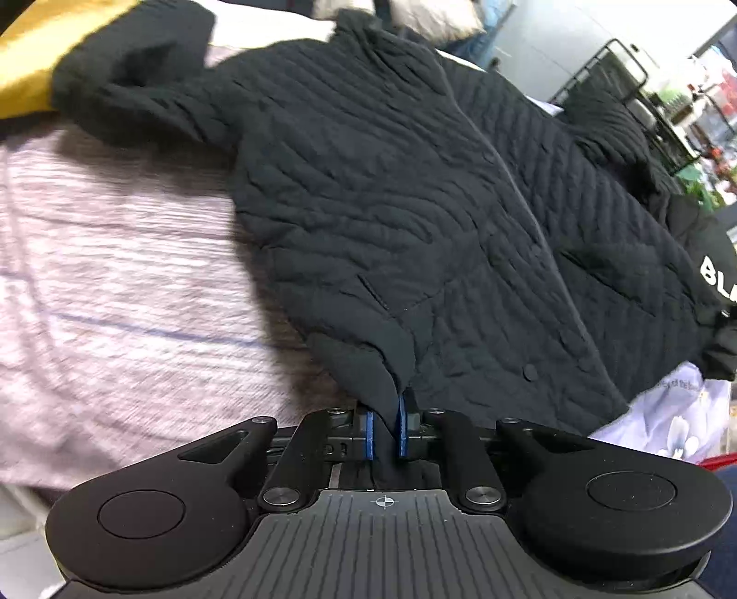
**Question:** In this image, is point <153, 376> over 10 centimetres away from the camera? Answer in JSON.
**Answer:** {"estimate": true}

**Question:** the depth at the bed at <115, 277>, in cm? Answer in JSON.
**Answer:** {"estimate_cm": 21.4}

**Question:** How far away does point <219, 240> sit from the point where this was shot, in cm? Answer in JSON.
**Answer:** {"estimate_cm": 25.7}

